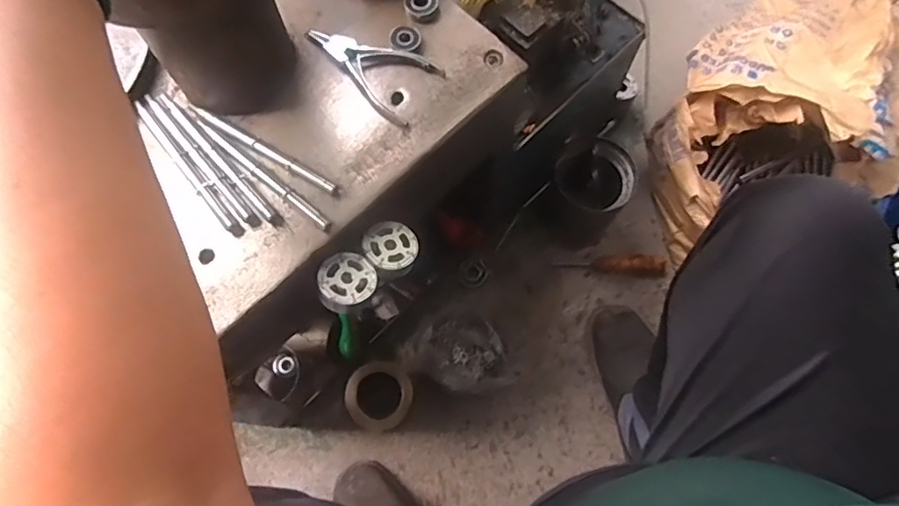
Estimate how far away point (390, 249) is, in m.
0.538
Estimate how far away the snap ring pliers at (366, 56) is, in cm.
54.3
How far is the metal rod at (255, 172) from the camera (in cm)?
51.0
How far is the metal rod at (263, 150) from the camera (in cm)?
51.6
